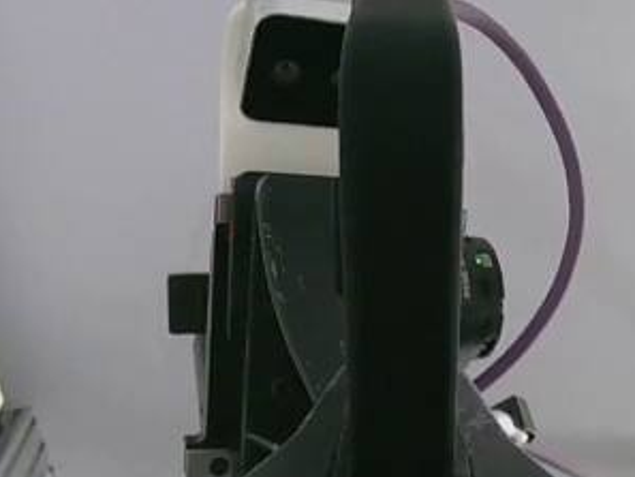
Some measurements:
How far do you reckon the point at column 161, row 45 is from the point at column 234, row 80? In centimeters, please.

Looks like 58 centimeters.

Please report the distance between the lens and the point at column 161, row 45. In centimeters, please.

81 centimeters, roughly.

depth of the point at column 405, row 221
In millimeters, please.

Maybe 84 millimeters.

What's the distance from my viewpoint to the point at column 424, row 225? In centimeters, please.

The point at column 424, row 225 sits about 8 centimeters away.

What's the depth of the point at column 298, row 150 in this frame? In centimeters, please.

Roughly 27 centimeters.

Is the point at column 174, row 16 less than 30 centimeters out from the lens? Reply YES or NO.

NO.

